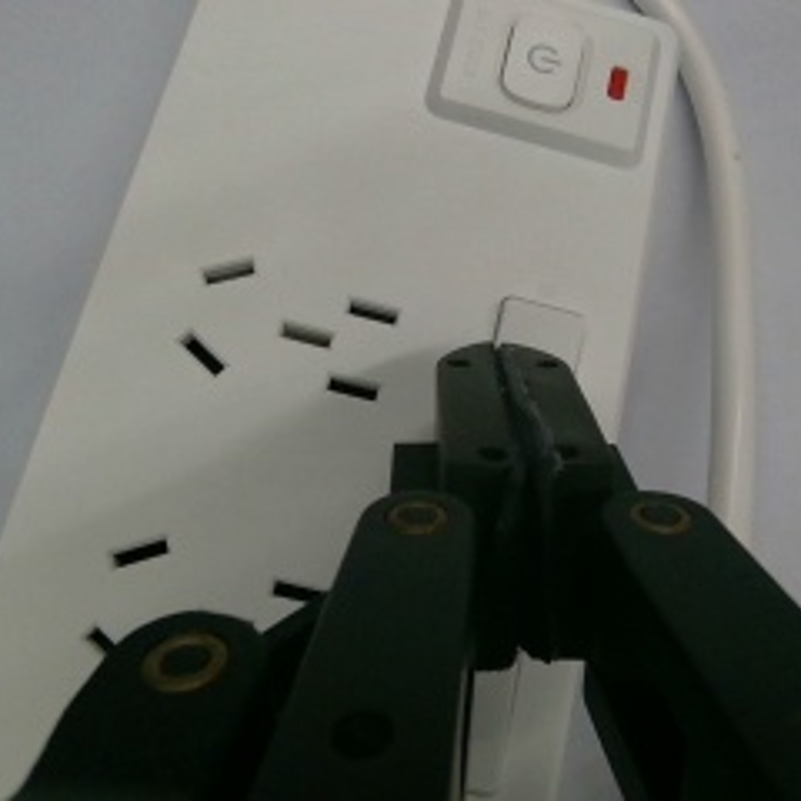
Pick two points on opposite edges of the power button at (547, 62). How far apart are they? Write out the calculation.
Real size ≈ 1.3 cm
Edges: (505, 54), (577, 69)
Size in pixels = √((577 − 505)² + (69 − 54)²) = 74 px
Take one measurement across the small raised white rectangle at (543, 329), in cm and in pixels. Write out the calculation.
Real size ≈ 1.4 cm
Edges: (500, 316), (583, 341)
Size in pixels = √((583 − 500)² + (341 − 316)²) = 87 px
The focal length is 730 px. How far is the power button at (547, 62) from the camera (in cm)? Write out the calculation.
Distance from the camera = focal length × real size ÷ size in pixels = 730 × 1.3 ÷ 74 = 12.8 cm
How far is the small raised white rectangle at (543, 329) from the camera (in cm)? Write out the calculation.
Distance from the camera = focal length × real size ÷ size in pixels = 730 × 1.4 ÷ 87 = 11.7 cm
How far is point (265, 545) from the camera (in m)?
0.104
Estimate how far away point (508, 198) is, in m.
0.121
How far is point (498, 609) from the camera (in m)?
0.081
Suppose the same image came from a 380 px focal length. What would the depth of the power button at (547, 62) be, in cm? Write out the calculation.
Distance from the camera = focal length × real size ÷ size in pixels = 380 × 1.3 ÷ 74 = 6.7 cm
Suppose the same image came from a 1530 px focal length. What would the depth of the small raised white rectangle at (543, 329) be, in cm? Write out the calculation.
Distance from the camera = focal length × real size ÷ size in pixels = 1530 × 1.4 ÷ 87 = 24.6 cm
